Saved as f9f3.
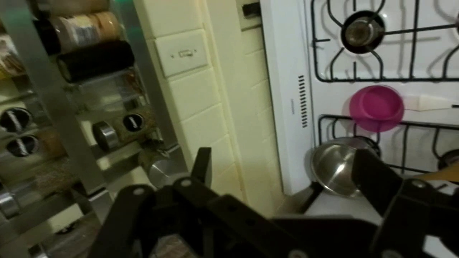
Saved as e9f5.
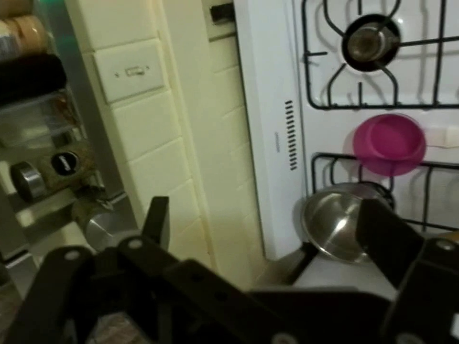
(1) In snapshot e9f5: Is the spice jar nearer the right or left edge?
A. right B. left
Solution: B.
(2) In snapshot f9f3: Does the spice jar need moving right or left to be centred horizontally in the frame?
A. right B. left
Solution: A.
